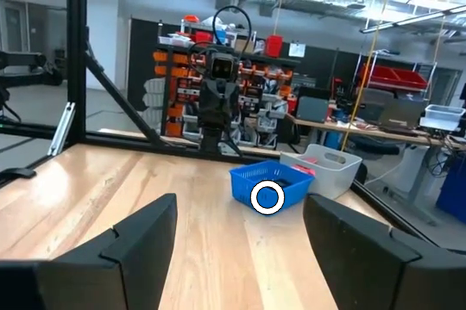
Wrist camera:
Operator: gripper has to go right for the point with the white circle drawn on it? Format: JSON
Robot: {"value": true}
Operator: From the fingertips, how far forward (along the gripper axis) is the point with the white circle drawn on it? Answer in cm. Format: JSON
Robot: {"value_cm": 34}
